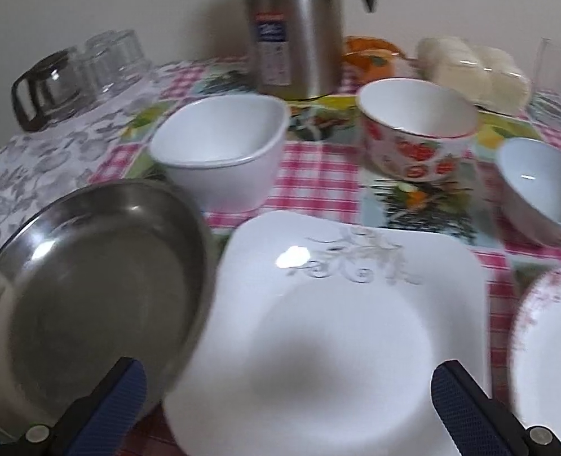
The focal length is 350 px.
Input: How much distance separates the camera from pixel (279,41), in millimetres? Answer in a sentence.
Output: I'd say 361 millimeters.
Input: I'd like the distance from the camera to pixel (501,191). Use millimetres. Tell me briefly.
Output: Approximately 223 millimeters.
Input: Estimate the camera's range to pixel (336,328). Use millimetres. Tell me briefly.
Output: Estimated at 197 millimeters.
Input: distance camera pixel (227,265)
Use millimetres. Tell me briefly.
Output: 208 millimeters, roughly.
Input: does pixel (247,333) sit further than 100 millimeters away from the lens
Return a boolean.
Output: true
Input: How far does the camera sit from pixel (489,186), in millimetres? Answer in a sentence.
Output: It's roughly 278 millimeters from the lens.
